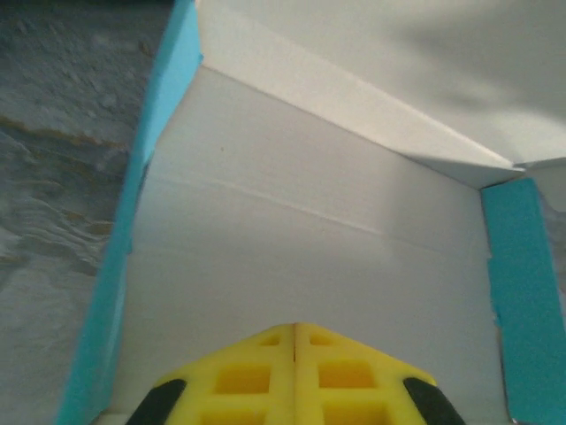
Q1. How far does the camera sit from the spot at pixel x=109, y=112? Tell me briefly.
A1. Somewhere near 14.6 centimeters.

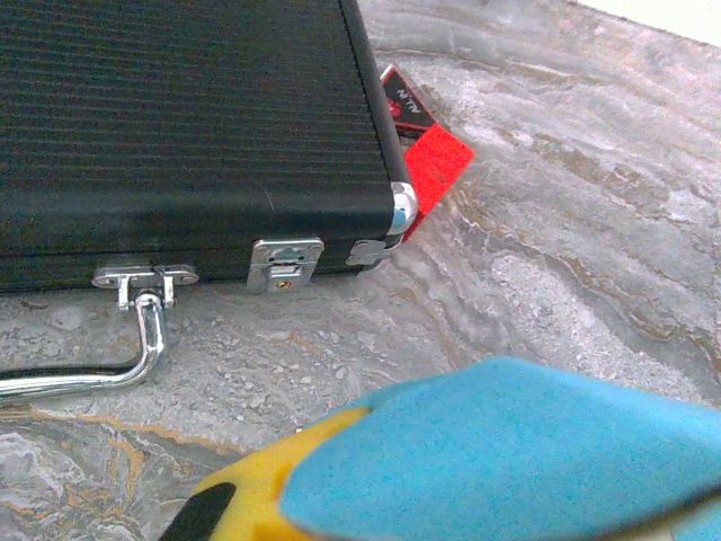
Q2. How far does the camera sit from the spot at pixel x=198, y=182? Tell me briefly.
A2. Somewhere near 14.8 centimeters.

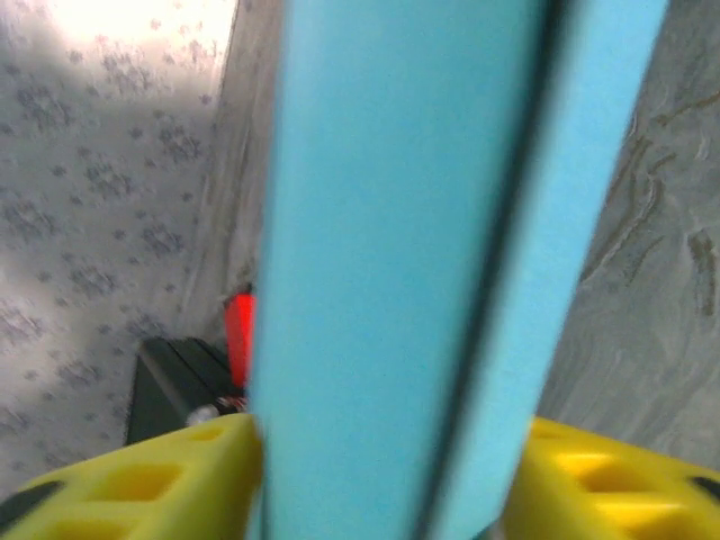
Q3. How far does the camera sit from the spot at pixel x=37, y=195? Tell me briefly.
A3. Somewhere near 45.4 centimeters.

